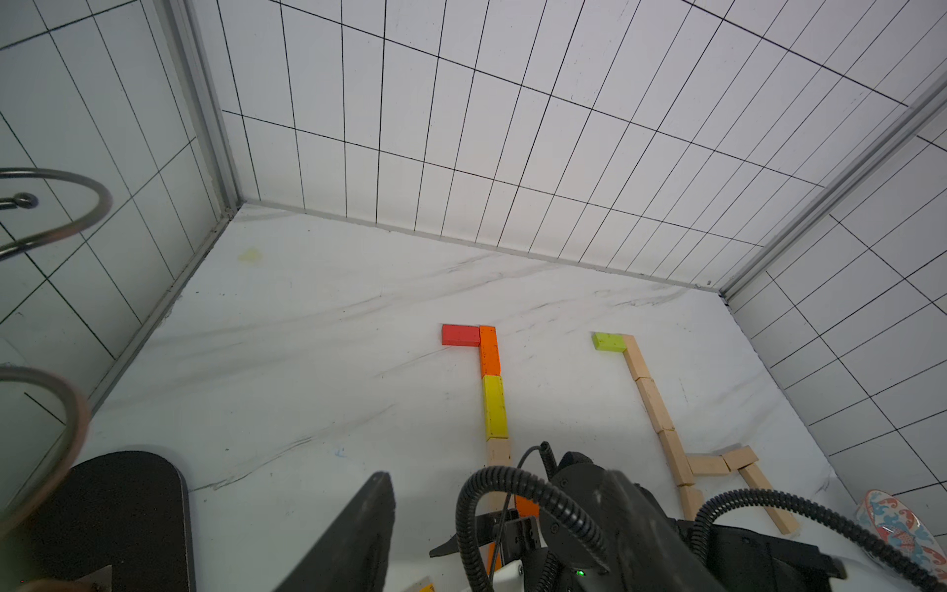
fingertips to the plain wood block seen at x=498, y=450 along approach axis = 241 millimetres
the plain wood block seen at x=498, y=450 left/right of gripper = right
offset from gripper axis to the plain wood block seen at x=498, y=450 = right by 12 millimetres, down by 276 millimetres
